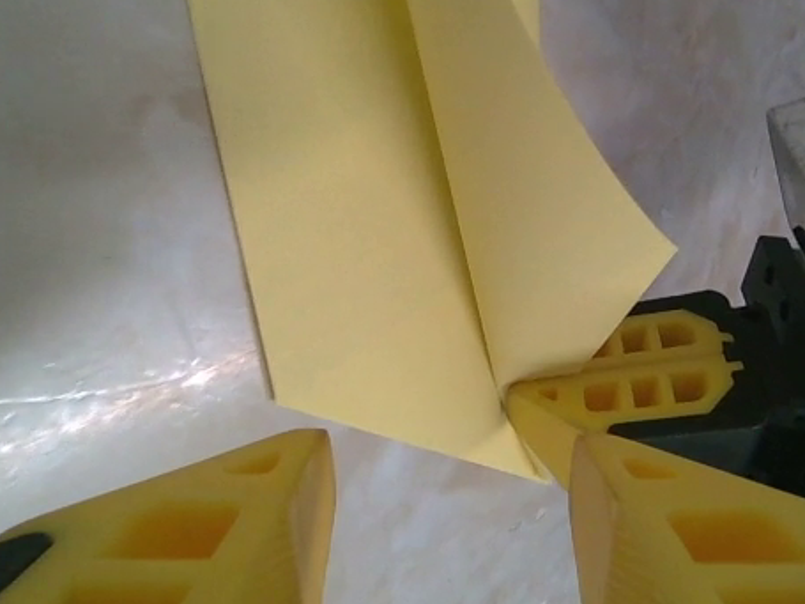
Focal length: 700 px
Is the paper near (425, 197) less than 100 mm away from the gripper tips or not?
Yep

